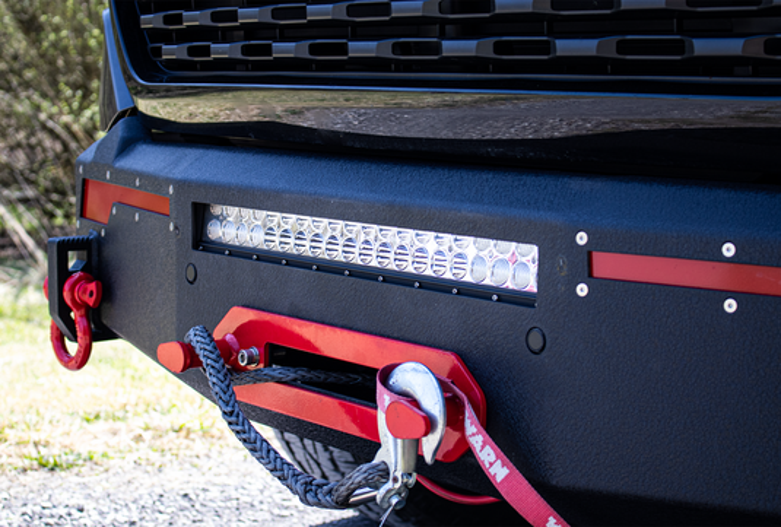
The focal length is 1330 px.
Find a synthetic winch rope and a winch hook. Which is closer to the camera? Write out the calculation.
Synthetic winch rope: at (262, 445), depth: about 169.1 cm
Winch hook: at (408, 425), depth: about 153.0 cm
Comparison: 153.0 < 169.1
Closer to the camera: winch hook
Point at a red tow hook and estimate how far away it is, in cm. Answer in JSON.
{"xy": [79, 305], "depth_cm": 212.7}
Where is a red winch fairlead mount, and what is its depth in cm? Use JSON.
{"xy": [333, 348], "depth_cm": 173.2}
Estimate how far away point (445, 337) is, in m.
1.614
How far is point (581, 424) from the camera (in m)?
1.507
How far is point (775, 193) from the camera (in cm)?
142.9
